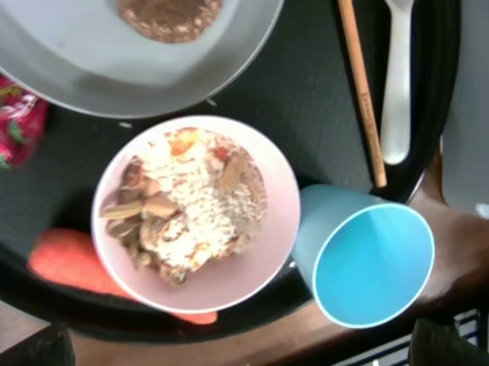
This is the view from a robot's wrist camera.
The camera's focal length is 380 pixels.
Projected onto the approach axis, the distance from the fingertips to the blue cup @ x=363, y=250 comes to 15.5 cm.
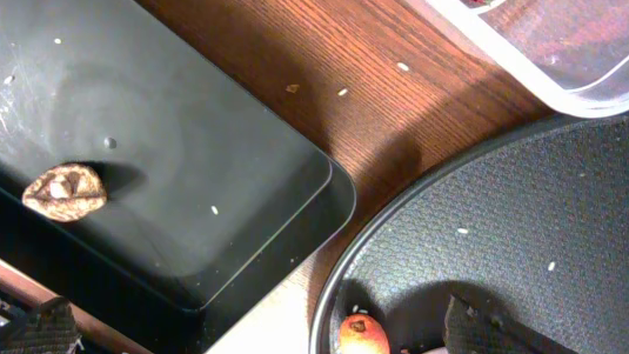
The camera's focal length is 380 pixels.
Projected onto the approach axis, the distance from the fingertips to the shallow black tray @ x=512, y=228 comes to 13.6 cm.
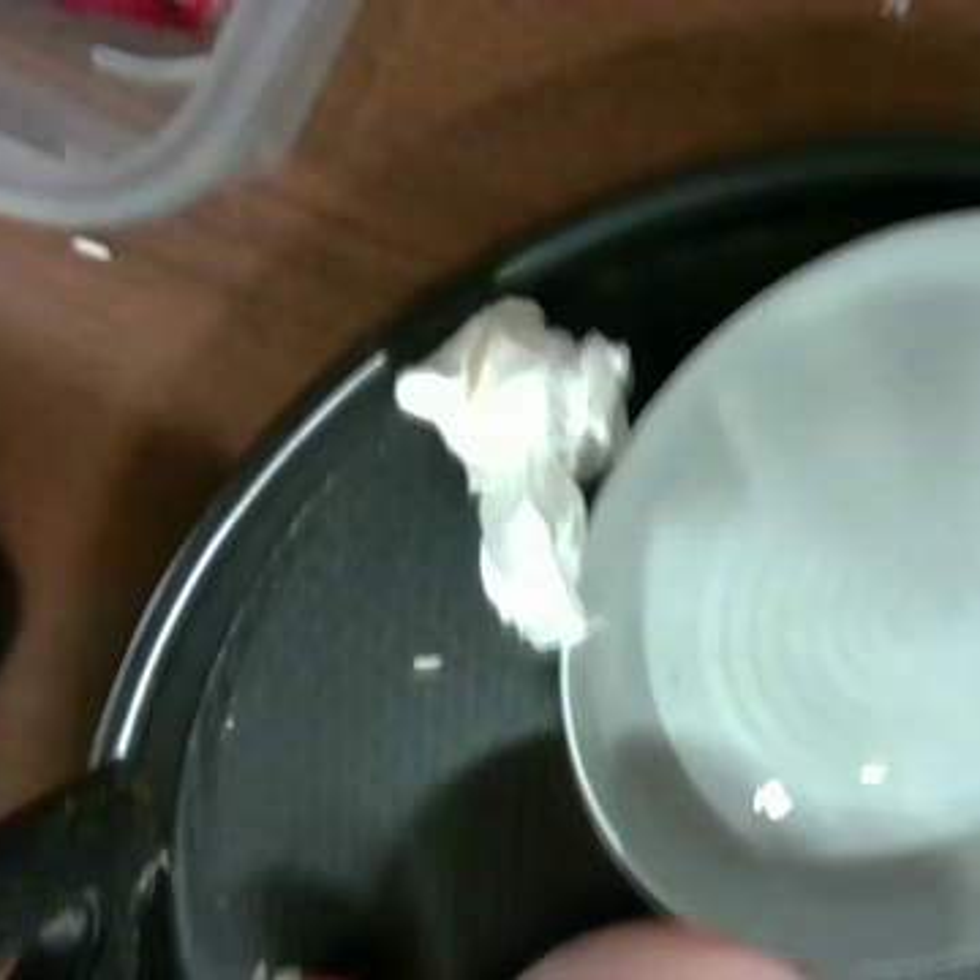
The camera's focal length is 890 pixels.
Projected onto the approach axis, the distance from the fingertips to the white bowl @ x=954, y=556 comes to 12.0 cm.
